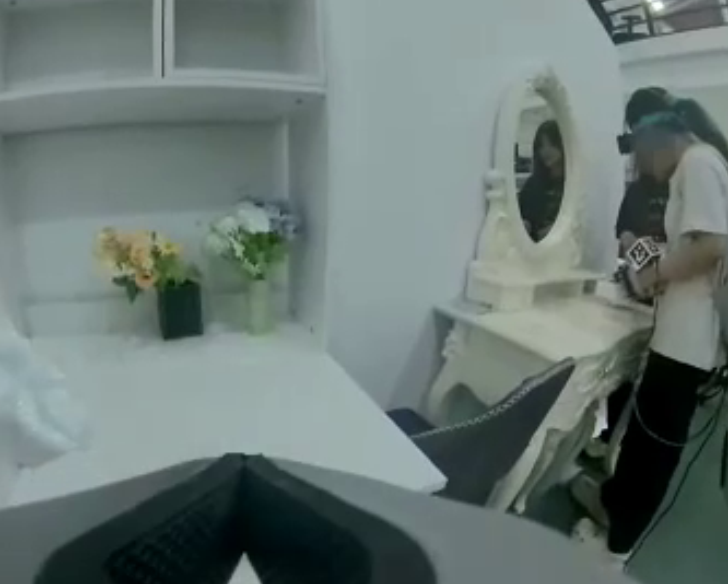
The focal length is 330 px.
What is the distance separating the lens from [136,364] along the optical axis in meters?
0.519

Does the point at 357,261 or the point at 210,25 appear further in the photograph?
the point at 357,261

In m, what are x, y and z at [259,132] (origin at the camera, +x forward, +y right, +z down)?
(0.736, -0.237, -0.397)

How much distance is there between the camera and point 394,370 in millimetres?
1148

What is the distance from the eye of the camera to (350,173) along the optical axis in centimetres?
88.1

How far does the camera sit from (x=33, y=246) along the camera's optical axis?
513mm

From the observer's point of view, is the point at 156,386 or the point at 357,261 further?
the point at 357,261

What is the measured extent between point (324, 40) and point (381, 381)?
3.215 ft

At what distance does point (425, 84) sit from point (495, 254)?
0.599m

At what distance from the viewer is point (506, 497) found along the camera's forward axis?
0.962 m

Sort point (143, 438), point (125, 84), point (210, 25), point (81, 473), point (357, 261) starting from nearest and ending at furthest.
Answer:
point (81, 473) < point (143, 438) < point (125, 84) < point (210, 25) < point (357, 261)

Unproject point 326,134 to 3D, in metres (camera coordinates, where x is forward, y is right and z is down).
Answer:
(0.582, -0.056, -0.290)

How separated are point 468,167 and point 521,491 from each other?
120.3 cm

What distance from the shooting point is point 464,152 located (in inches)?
41.87

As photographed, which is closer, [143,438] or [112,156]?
[143,438]

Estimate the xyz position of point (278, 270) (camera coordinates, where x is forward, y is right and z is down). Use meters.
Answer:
(0.824, -0.213, -0.057)

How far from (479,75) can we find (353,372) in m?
1.065

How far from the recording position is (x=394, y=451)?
425mm

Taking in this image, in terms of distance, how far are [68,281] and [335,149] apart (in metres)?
0.692

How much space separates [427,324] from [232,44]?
1007 mm

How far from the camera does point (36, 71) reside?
41.4 centimetres

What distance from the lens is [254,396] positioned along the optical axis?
49.3cm

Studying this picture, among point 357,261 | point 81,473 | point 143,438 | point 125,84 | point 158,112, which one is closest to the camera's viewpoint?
point 81,473
